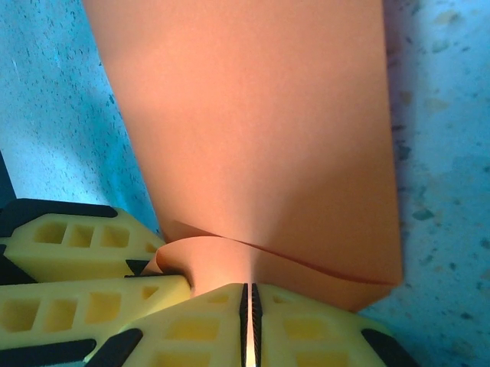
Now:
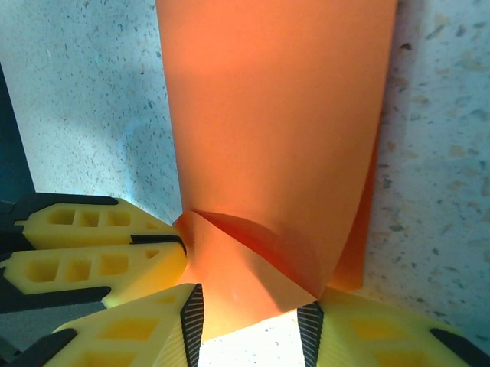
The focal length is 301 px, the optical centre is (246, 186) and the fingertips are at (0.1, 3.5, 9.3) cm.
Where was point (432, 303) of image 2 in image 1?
[485, 320]
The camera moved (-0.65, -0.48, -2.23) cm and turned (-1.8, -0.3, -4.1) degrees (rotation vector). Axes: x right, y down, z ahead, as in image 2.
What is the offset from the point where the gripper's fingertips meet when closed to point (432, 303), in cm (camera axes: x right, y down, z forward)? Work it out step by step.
Match in image 1: (485, 320)
Lens distortion: small
With the camera's turn undone = (485, 320) rotated by (1.8, 0.3, 4.1) degrees = (474, 326)
Shift in x = 474 - 432 = 42 px
Pixels from centre = 474 - 246 = 228 px
Depth = (focal length · move right - pixels from centre · move ahead) / shift = (301 · (-0.65) - 228 · (-2.23)) / 42 = (-195.65 - (-508.44)) / 42 = 312.79 / 42 = 7.4 cm
Right of the camera = (x - centre x) · depth / focal length = (432 - 246) · 7.4 / 301 = 4.6 cm
Down from the camera = (y - centre y) · depth / focal length = (303 - 186) · 7.4 / 301 = 2.9 cm
From the fingertips = (right, down, depth) - fingertips = (4.6, 2.9, 7.4) - (0.1, 3.5, 9.3) = (4.5, -0.6, -1.9) cm
Would the fingertips close on that exact spot? maybe
